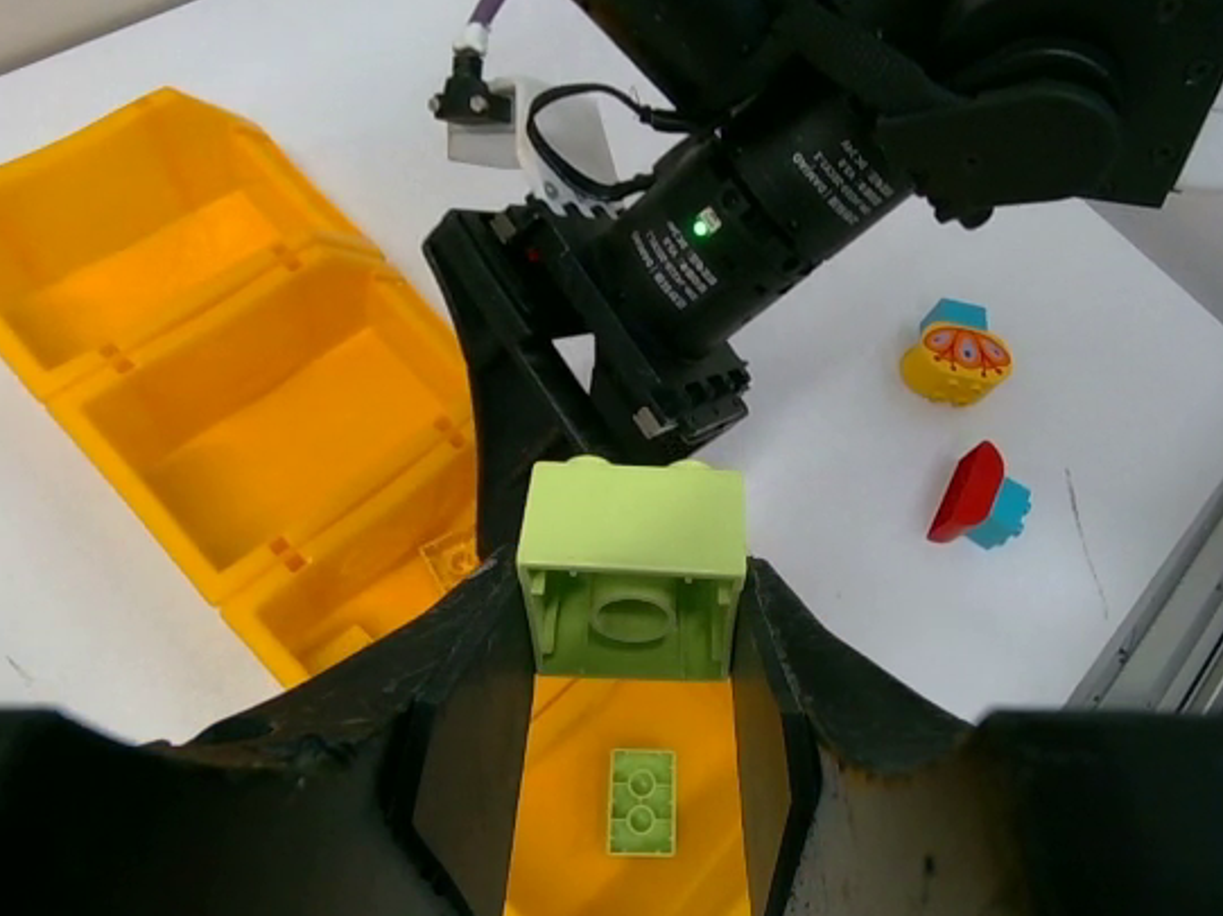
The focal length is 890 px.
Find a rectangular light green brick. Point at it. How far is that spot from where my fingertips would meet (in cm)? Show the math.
Where the fingertips would meet: at (633, 573), depth ~ 14.9 cm
Rectangular light green brick: at (640, 772), depth ~ 42.3 cm
Ahead = object depth - fingertip depth = 42.3 - 14.9 = 27.4 cm
Right of the fingertips ~ -0.8 cm
Down from the fingertips ~ 12.6 cm
Straight-line distance = sqrt(ahead**2 + right**2 + down**2) = sqrt(27.4**2 + (-0.8)**2 + 12.6**2) = 30.2 cm
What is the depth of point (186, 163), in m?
0.481
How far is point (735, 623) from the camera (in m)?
0.128
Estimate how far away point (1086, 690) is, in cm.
52.1
